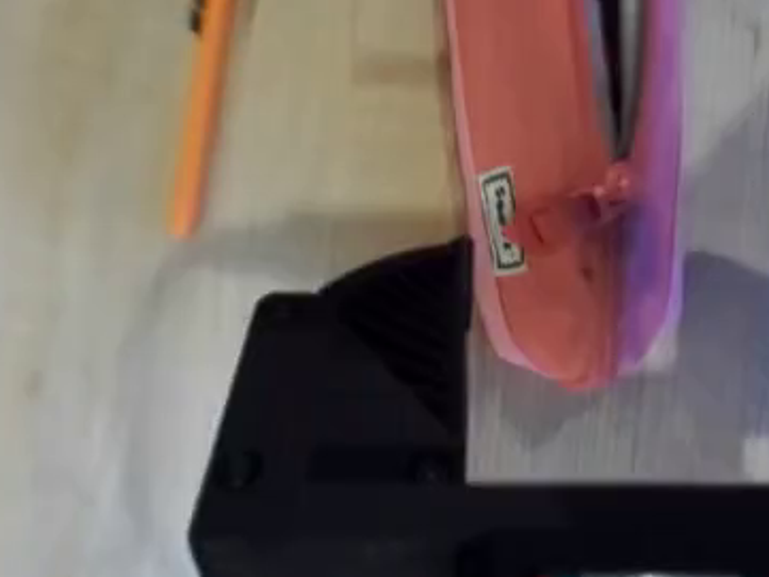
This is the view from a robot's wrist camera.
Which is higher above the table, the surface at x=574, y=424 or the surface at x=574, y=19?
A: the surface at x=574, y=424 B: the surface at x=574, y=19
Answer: B: the surface at x=574, y=19
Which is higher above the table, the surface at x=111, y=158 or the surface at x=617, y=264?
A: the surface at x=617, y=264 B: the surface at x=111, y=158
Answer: A: the surface at x=617, y=264
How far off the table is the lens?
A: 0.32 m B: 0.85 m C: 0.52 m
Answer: A: 0.32 m
